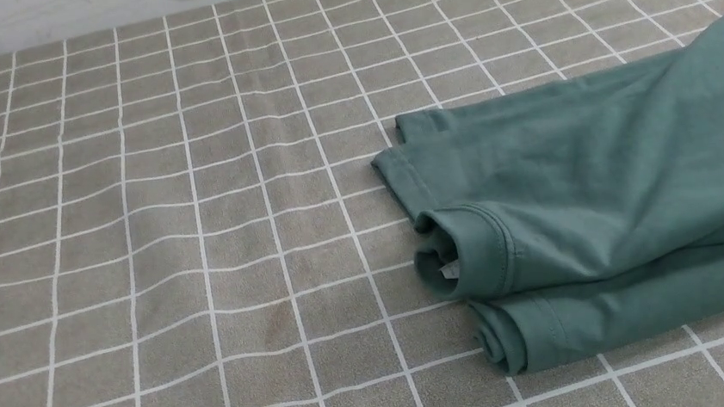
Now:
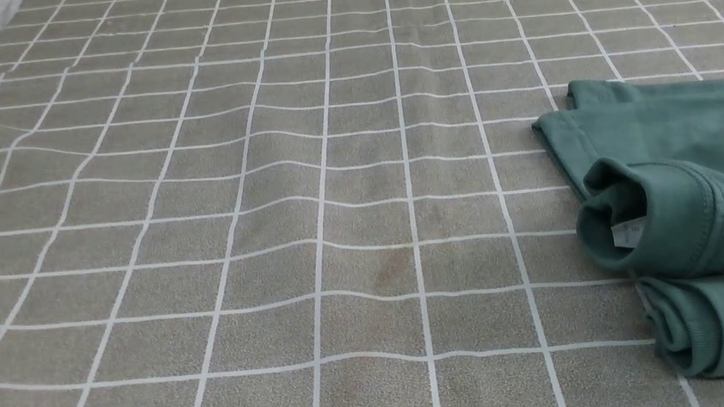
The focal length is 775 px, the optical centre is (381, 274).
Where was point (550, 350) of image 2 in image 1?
[410, 372]
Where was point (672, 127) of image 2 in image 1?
[483, 148]
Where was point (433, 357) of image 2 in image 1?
[322, 397]
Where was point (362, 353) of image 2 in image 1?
[265, 406]
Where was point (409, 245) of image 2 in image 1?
[287, 299]
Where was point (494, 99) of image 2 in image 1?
[336, 139]
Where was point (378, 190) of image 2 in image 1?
[252, 250]
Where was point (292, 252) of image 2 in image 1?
[190, 326]
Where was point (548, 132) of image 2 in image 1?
[384, 171]
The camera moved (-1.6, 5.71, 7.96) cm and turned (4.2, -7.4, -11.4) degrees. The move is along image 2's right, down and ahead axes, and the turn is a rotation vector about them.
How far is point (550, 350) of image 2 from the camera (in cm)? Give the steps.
Match in image 1: (410, 372)
Lens distortion: small
Without the rotation = (410, 372) rotated by (-4.2, 7.4, 11.4) degrees = (485, 446)
Disparity in y = 446 − 350 = 96 px
Pixels from centre = 446 − 274 = 172 px
Depth = (focal length × move down − pixels from centre × move ahead) ÷ disparity = (775 × 5.71 − 172 × 7.96) ÷ 96 = (4425.25 − 1369.12) ÷ 96 = 3056.13 ÷ 96 = 31.8 cm
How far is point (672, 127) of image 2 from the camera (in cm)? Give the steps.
Match in image 1: (483, 148)
Lens distortion: small
Without the rotation = (483, 148) rotated by (-4.2, 7.4, 11.4) degrees = (603, 236)
Disparity in y = 236 − 127 = 109 px
Pixels from centre = 236 − 274 = -38 px
Depth = (focal length × move down − pixels from centre × move ahead) ÷ disparity = (775 × 5.71 − (-38) × 7.96) ÷ 109 = (4425.25 − (-302.48)) ÷ 109 = 4727.73 ÷ 109 = 43.4 cm
